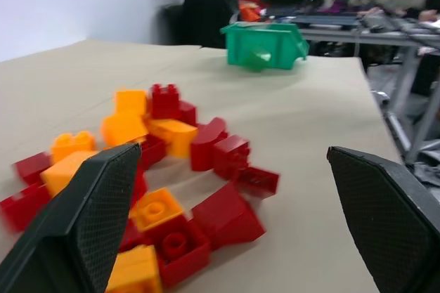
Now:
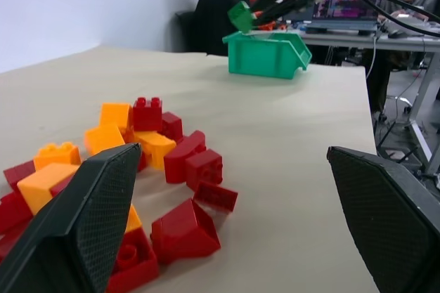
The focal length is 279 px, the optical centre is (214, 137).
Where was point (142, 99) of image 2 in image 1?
[157, 86]
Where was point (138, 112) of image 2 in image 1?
[155, 99]
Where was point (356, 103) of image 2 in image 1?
[358, 91]
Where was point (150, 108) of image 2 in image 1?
[167, 95]
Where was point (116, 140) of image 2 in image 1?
[134, 128]
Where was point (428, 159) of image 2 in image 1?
[407, 149]
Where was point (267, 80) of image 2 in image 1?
[266, 71]
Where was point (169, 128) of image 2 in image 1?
[184, 116]
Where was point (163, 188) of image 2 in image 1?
[188, 176]
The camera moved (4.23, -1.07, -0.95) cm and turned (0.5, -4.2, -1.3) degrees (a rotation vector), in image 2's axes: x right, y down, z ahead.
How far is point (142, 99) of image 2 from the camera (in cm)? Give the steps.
In image 1: (157, 86)
Lens distortion: small
Without the rotation = (157, 86) rotated by (-0.5, 4.2, 1.3) degrees = (179, 88)
Disparity in x = 179 - 142 = 37 px
Pixels from centre = 179 - 214 = -35 px
Depth = (focal length · move right - pixels from centre · move ahead) / disparity = (279 · 4.23 - (-35) · (-0.95)) / 37 = (1180.17 - 33.25) / 37 = 1146.92 / 37 = 31.0 cm
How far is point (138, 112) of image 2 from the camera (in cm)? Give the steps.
In image 1: (155, 99)
Lens distortion: small
Without the rotation = (155, 99) rotated by (-0.5, 4.2, 1.3) degrees = (177, 101)
Disparity in x = 177 - 138 = 39 px
Pixels from centre = 177 - 214 = -37 px
Depth = (focal length · move right - pixels from centre · move ahead) / disparity = (279 · 4.23 - (-37) · (-0.95)) / 39 = (1180.17 - 35.15) / 39 = 1145.02 / 39 = 29.4 cm
